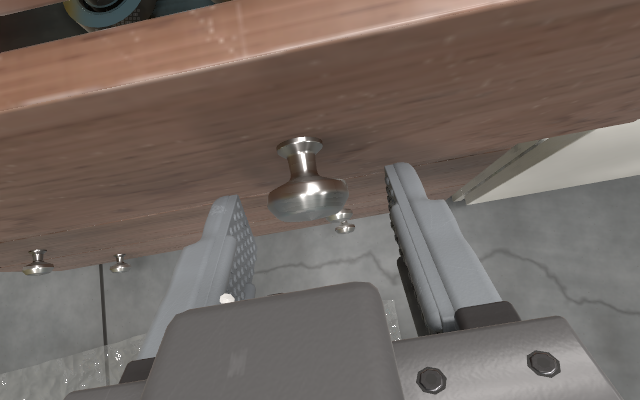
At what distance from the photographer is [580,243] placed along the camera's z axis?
76.9 cm

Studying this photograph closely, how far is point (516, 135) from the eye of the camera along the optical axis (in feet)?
0.692

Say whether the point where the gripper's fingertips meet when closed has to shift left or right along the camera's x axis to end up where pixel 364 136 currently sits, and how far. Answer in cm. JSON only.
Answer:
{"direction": "right", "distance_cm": 2.1}

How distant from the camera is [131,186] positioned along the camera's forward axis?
0.187 m

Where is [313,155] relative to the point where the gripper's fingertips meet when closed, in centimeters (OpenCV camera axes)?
(-0.2, -2.2, 0.6)

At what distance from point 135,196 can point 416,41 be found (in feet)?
0.540

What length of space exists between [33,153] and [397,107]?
0.127 m

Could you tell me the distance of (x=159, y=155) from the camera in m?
0.153

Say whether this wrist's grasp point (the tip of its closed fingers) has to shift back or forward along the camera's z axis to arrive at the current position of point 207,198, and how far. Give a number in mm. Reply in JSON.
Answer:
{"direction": "forward", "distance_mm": 78}

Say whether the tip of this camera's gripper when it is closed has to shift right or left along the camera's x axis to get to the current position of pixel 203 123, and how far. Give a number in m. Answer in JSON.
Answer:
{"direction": "left", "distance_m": 0.038}

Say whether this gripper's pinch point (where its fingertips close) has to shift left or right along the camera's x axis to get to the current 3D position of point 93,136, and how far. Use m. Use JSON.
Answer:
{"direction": "left", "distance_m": 0.072}

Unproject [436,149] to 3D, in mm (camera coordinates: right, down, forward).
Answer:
(63, -27, 212)

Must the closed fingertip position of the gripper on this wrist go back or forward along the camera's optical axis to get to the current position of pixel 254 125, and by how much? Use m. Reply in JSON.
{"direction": "back", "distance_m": 0.019}

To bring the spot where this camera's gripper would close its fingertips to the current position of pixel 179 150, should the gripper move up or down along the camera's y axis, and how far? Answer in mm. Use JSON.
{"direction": "up", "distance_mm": 23}

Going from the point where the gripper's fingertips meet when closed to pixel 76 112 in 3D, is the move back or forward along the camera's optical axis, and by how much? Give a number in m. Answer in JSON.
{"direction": "back", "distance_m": 0.048}

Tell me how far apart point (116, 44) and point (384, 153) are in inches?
5.27

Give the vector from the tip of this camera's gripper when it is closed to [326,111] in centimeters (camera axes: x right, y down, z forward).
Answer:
(0.3, -3.5, -2.1)

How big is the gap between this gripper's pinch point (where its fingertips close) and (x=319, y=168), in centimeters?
5.7

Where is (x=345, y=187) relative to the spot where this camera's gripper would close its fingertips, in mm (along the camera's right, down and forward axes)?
(12, -9, 0)

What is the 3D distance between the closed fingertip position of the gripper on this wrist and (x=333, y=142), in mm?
33
